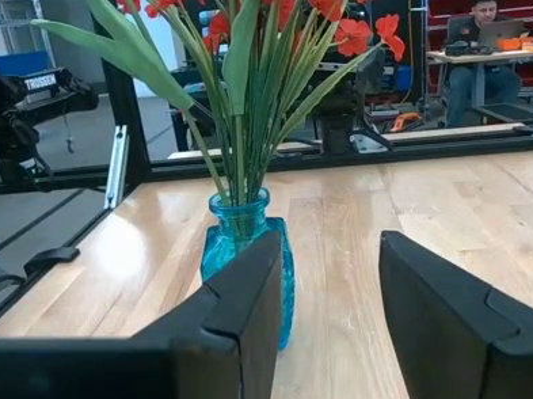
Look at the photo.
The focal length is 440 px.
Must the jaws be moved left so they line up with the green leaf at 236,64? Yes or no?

yes

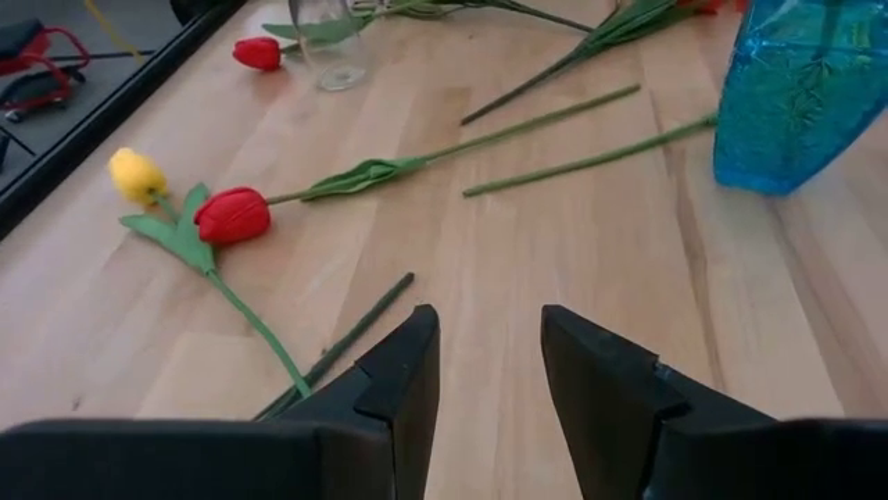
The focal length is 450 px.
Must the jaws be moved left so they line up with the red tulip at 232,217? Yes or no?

yes

